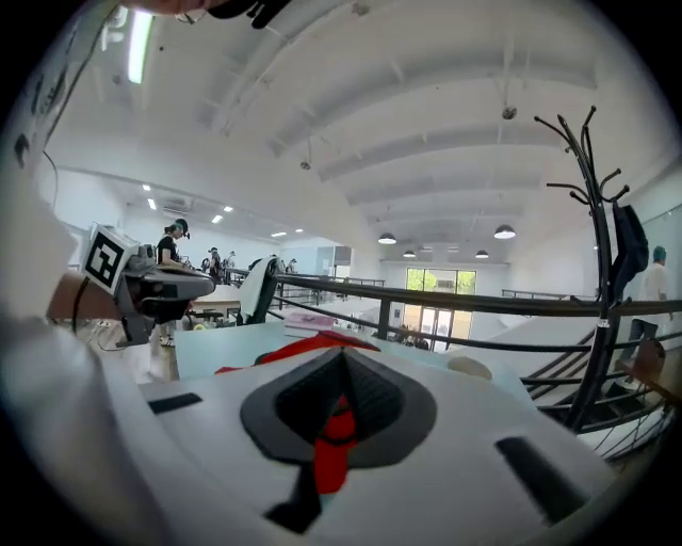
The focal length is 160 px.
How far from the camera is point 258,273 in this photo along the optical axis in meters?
1.189

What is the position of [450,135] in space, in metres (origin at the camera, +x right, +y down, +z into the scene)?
(2.048, -2.487, 2.177)

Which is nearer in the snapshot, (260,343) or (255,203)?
(260,343)

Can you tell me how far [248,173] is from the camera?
2.778 metres

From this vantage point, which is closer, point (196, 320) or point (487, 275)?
point (196, 320)

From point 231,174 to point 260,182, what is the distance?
649 mm

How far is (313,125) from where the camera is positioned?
2.306 meters

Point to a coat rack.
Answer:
(603,256)

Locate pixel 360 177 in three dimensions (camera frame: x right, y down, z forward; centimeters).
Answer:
(51.9, -248.5, 409.3)

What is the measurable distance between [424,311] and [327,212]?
700.3 centimetres

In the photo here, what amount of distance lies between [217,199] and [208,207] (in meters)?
4.266

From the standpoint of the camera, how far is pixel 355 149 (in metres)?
3.063

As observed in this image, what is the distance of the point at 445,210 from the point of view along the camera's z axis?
446.4cm

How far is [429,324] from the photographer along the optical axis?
7.567 metres

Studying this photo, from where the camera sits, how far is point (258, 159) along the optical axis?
2.840 m

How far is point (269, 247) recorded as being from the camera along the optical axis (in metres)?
7.741

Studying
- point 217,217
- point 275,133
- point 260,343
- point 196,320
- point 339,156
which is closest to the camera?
point 260,343

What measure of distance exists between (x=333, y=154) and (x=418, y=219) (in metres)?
3.550
